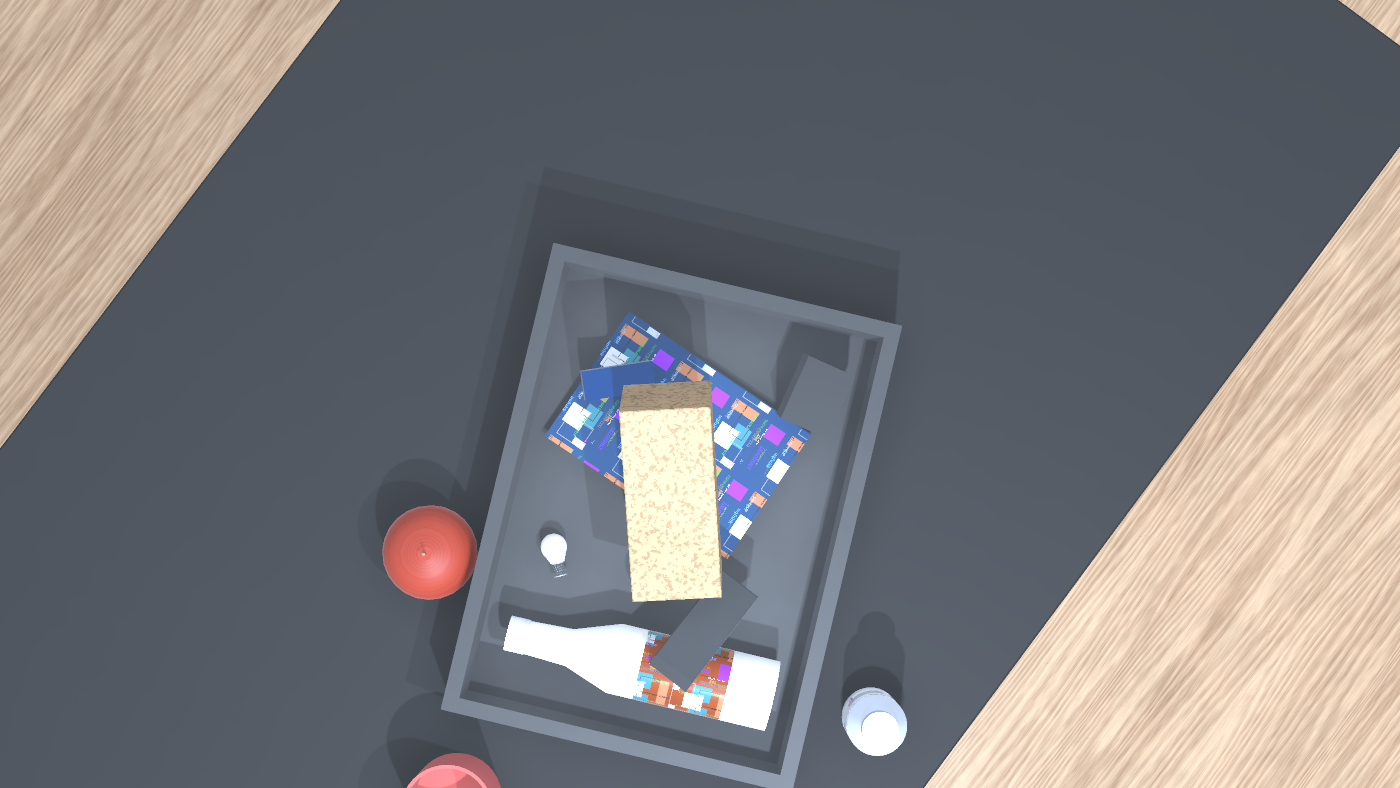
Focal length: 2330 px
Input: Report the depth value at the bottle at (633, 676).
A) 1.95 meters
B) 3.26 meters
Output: A
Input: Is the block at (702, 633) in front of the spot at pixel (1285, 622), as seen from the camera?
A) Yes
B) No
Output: A
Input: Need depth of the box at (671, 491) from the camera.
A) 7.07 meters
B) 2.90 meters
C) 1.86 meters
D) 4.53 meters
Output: C
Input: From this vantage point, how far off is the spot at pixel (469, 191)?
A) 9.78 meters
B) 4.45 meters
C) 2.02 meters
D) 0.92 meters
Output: C
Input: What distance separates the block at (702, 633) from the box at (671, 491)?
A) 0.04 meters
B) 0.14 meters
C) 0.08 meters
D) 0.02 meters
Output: B
